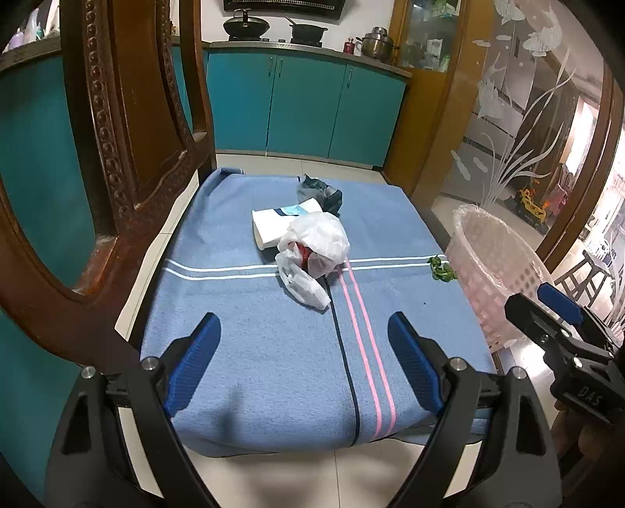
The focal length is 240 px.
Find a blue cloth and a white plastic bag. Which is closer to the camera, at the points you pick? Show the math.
Blue cloth: pixel (274, 389), depth ~ 17.9 cm
White plastic bag: pixel (320, 231), depth ~ 24.8 cm
Depths: 17.9 < 24.8
Closer to the camera: blue cloth
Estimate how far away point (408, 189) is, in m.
1.299
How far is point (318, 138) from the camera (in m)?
1.436
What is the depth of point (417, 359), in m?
0.075
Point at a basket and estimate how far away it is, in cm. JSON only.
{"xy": [495, 265], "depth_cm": 40.1}
